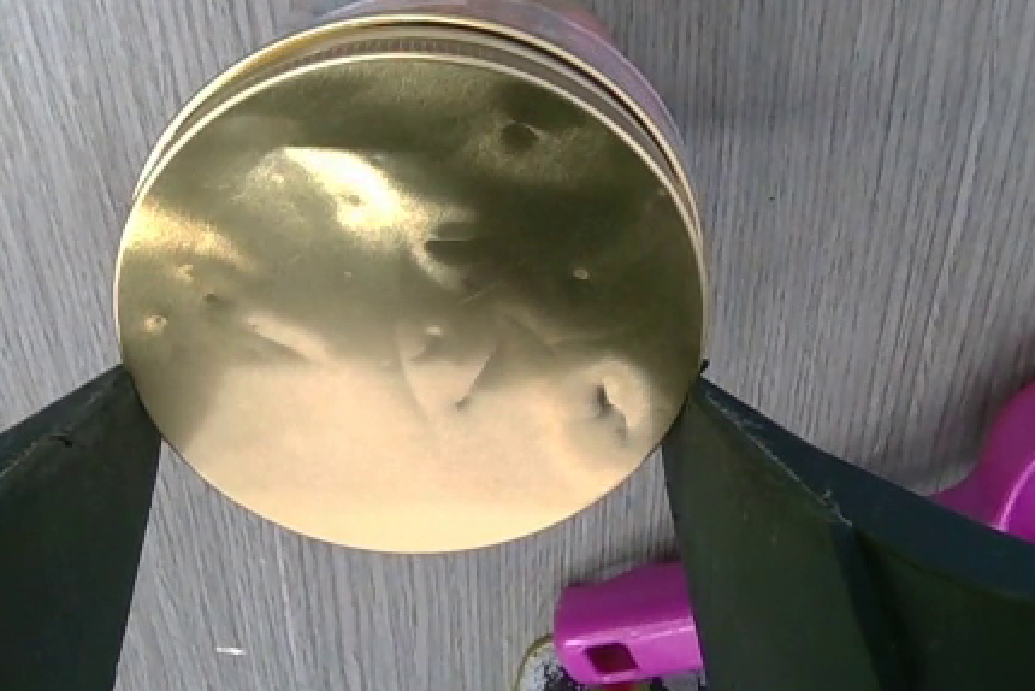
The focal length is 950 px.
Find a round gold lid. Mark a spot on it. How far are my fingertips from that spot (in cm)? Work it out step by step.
Where the fingertips would meet: at (414, 392), depth ≈ 14.9 cm
Round gold lid: at (415, 285), depth ≈ 12.4 cm
Forward = object depth − fingertip depth = 12.4 − 14.9 = -2.5 cm
Right of the fingertips ≈ 0.1 cm
Down from the fingertips ≈ -1.7 cm
Straight-line distance = √(forward² + right² + down²) = √((-2.5)² + 0.1² + (-1.7)²) = 3.0 cm
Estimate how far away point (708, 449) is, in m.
0.125
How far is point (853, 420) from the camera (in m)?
0.242
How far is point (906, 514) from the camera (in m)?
0.088
